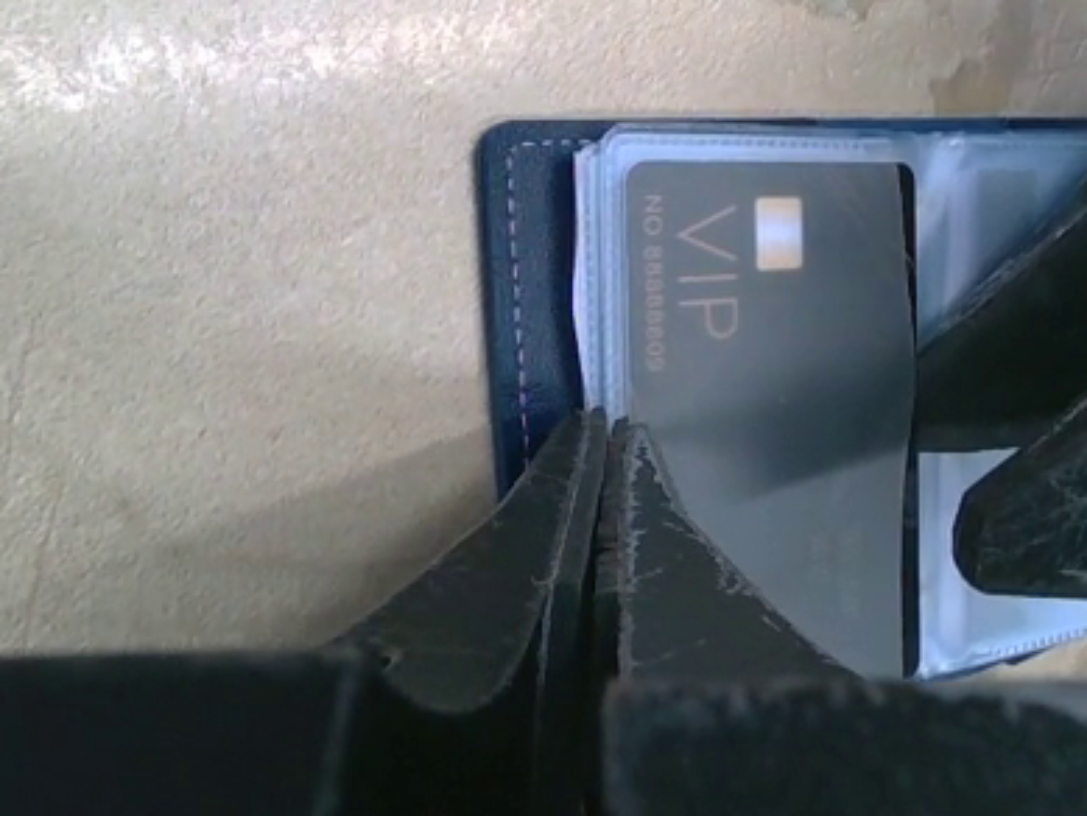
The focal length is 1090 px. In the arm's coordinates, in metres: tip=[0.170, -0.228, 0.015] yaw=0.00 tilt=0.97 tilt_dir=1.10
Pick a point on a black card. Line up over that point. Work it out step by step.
Black card: pixel (769, 269)
Spot straight below the gripper: (578, 437)
Error right in the image ≈ 0.027 m
Error up in the image ≈ 0.024 m
Image right, in the arm's axes = (cos(yaw), sin(yaw)) = (cos(0.00), sin(0.00)) = (1.000, 0.000)
Image up, in the arm's axes = (-sin(yaw), cos(yaw)) = (0.000, 1.000)
Move = error right × image right + error up × image up = 0.027 × (1.000, 0.000) + 0.024 × (0.000, 1.000) = (0.027, 0.024) m
New position = tip + move = (0.170, -0.228) + (0.027, 0.024) = (0.197, -0.204) m
Distance to move = √(0.027² + 0.024²) = 0.036 m
Lined up before moving (within 0.02 m)? 0.036 ≥ 0.02, so no
